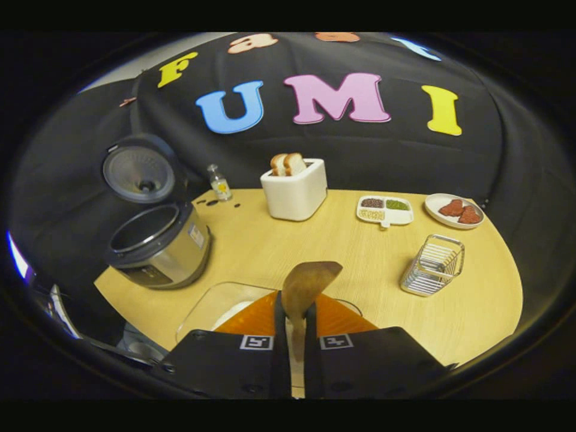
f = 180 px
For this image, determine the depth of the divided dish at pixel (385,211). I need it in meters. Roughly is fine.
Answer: 0.45 m
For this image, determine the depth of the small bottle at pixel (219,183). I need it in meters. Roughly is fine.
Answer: 0.69 m
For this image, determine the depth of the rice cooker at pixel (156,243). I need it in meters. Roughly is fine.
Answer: 0.26 m
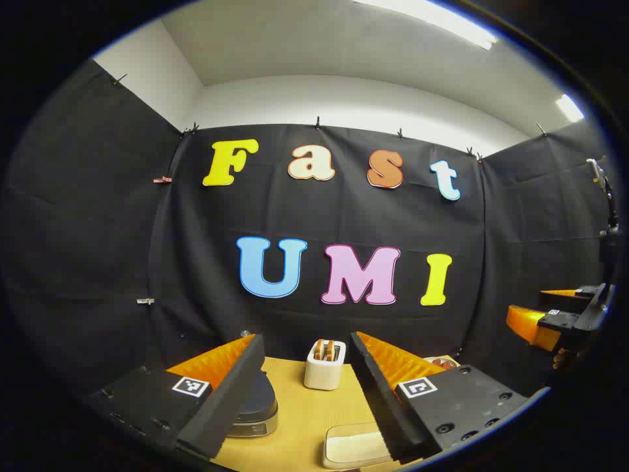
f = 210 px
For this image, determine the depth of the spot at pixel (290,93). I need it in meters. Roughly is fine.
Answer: 1.18 m
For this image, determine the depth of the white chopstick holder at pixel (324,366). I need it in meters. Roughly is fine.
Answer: 0.57 m
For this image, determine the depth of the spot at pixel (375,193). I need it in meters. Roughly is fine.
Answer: 1.00 m
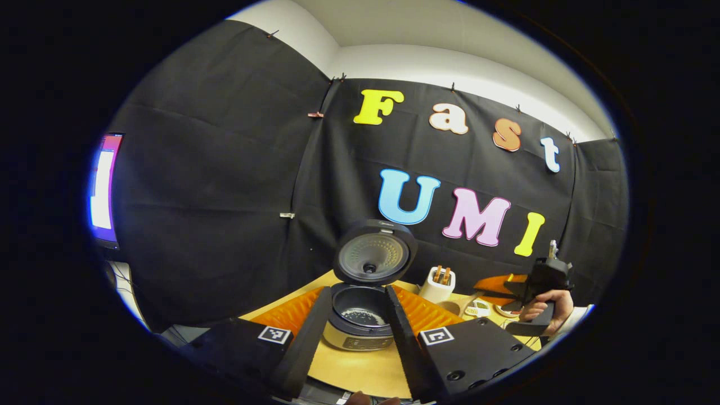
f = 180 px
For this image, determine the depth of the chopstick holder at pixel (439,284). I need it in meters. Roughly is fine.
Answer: 0.63 m
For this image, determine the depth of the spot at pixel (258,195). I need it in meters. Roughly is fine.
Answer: 0.84 m
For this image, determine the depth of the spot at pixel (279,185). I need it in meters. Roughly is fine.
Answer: 0.96 m
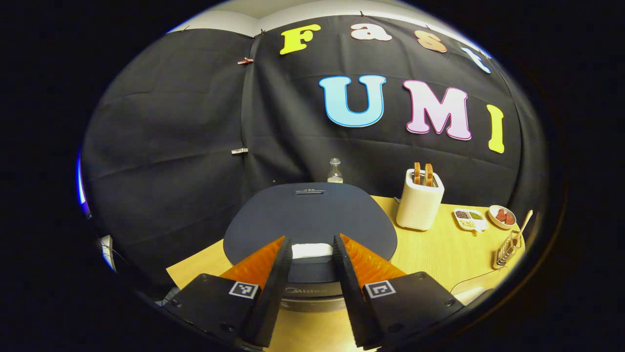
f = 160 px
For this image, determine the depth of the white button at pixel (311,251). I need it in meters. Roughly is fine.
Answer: 0.15 m
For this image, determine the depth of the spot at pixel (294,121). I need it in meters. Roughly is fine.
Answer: 0.80 m
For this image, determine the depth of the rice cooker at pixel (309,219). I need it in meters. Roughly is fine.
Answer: 0.21 m
